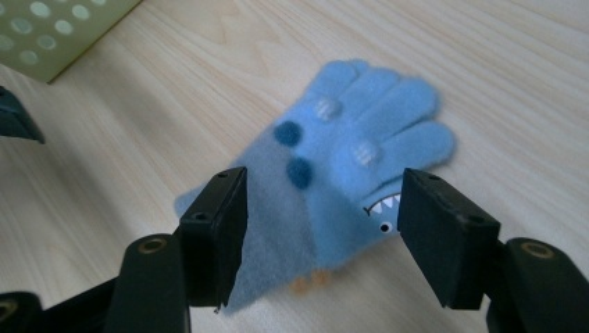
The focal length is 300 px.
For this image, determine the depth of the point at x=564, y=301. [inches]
I'd estimate 2.0 inches.
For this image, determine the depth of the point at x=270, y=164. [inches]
I'd estimate 5.6 inches.
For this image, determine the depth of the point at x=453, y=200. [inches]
I'd estimate 3.0 inches.
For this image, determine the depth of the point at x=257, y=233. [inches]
I'd estimate 5.0 inches.
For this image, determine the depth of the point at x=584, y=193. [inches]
I'd estimate 5.2 inches.
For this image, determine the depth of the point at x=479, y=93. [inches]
I'd estimate 6.0 inches.
